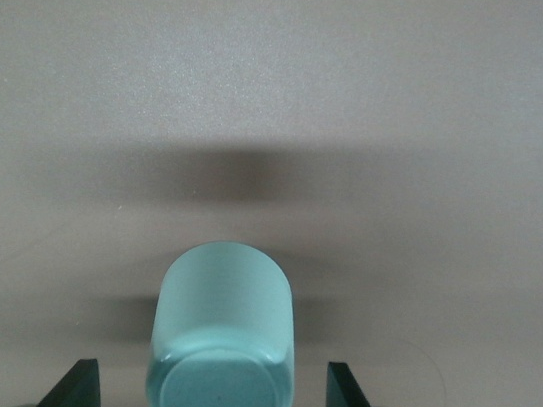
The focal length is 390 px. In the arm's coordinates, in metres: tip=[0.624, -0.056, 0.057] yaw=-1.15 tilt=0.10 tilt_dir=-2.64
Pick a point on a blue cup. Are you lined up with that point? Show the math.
Blue cup: pixel (221, 366)
Going straight down, the gripper lands at: (217, 371)
Offset right in the image ≈ 0.003 m
Offset up in the image ≈ 0.016 m
Image right, in the arm's axes = (cos(yaw), sin(yaw)) = (cos(-1.15), sin(-1.15)) = (0.408, -0.913)
Image up, in the arm's axes = (-sin(yaw), cos(yaw)) = (0.913, 0.408)
Move = offset right × image right + offset up × image up = 0.003 × (0.408, -0.913) + 0.016 × (0.913, 0.408) = (0.016, 0.004) m
New position = tip + move = (0.624, -0.056) + (0.016, 0.004) = (0.640, -0.052) m
Distance to move = √(0.016² + 0.004²) = 0.016 m
Lined up (within 0.02 m)? 0.016 < 0.02, so yes
